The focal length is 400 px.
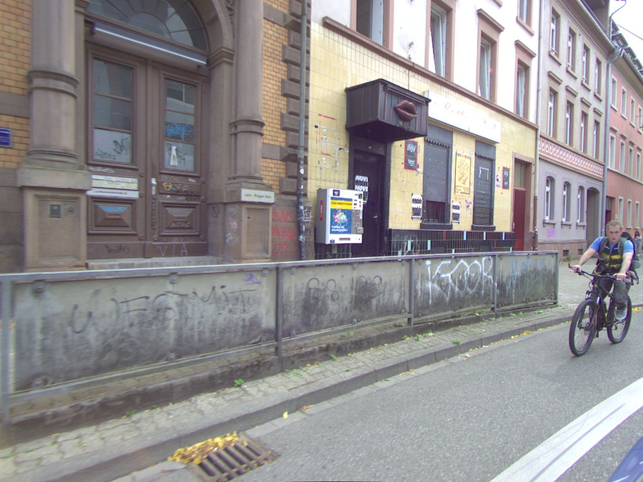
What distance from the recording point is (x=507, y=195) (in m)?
13.5

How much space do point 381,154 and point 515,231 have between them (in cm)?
706

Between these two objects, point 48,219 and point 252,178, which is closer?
point 48,219

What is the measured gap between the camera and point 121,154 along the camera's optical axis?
6088 millimetres

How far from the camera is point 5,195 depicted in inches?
183

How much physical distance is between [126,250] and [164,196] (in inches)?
39.3

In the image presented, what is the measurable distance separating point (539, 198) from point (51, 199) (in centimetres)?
1595

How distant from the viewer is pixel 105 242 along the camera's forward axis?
5.93 meters

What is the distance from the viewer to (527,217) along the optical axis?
1511 centimetres

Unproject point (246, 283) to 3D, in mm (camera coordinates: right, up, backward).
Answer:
(-685, -374, -3679)

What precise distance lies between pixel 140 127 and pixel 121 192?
1001 millimetres

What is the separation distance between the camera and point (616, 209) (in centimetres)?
2378

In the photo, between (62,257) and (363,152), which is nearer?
(62,257)

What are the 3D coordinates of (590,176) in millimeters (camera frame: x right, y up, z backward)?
(13778, 3185, -19834)

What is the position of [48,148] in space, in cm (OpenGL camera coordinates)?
(-310, 101, -465)

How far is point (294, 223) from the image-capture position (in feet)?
24.0

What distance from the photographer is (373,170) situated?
30.3 ft

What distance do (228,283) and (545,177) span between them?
1590cm

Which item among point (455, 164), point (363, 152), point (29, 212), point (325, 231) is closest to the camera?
point (29, 212)

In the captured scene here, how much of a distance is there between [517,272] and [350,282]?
380cm

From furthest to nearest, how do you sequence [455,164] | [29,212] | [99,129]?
[455,164], [99,129], [29,212]

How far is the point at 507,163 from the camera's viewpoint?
1344 centimetres
